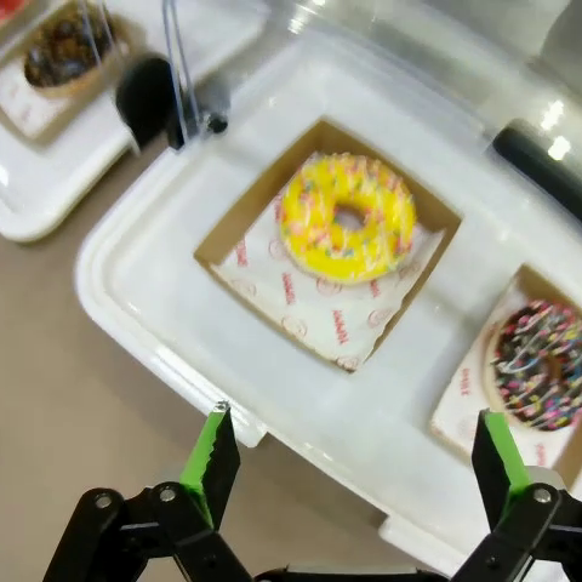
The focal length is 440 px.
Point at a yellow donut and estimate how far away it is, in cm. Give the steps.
Location: (332, 251)
Edge pixels: (280, 218), (415, 218)
Span in pixels = 415 - 280 = 135 px
Actual span ≈ 9.1 cm
Depth = focal length × actual span / span in pixels = 440 × 9.1 / 135 = 29.7 cm
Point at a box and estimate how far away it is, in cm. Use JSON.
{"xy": [325, 138], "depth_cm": 30.4}
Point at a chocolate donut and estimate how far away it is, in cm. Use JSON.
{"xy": [546, 369], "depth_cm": 28.0}
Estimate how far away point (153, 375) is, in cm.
28.1
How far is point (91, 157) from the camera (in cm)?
28.7
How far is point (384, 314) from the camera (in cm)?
29.2
